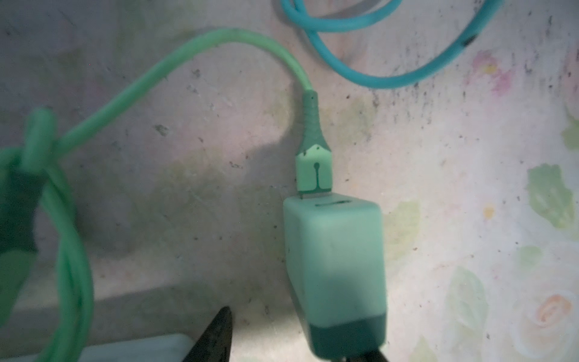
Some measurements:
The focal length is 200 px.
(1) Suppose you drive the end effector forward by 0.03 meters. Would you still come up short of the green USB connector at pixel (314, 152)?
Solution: No.
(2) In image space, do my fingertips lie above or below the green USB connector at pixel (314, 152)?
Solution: Below.
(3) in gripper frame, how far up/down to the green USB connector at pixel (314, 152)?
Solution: Up by 0.066 meters.
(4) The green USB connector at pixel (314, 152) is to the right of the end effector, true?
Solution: Yes.
